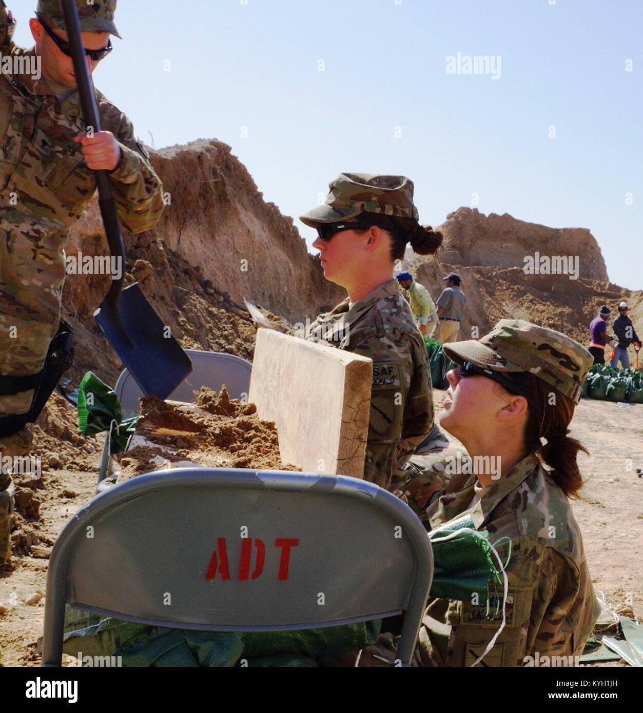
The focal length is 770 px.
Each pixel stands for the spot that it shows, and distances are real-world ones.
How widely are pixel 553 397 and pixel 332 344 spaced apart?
3.27ft

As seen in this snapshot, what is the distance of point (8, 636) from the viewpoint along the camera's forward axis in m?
3.23

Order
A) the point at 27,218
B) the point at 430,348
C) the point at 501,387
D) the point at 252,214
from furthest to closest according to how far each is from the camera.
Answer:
1. the point at 252,214
2. the point at 430,348
3. the point at 27,218
4. the point at 501,387

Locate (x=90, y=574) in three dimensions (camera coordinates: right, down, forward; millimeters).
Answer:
(-451, 426, 1509)

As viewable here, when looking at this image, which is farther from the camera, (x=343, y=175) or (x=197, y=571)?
(x=343, y=175)

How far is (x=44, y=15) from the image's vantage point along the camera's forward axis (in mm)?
3354

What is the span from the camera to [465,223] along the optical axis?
39.3 meters

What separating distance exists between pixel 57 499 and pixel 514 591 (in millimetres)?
4466

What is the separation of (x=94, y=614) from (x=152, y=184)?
2.31 metres

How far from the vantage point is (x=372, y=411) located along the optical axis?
2793mm

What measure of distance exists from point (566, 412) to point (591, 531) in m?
4.18

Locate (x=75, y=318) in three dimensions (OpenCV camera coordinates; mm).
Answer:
(-3135, -487, 9844)

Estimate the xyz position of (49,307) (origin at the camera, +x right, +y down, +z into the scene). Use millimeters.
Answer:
(-1281, -230, 3637)

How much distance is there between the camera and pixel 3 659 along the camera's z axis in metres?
2.97

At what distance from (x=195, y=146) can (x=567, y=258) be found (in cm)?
2937

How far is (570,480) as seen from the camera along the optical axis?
2.23m

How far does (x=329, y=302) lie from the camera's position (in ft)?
74.4

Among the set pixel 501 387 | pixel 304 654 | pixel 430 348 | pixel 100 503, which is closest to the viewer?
pixel 100 503

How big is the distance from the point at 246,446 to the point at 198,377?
1548 millimetres

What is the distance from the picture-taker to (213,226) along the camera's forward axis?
719 inches

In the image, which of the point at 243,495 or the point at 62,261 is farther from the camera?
the point at 62,261

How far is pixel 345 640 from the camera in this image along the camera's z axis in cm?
171

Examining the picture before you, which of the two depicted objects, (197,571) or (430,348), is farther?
(430,348)
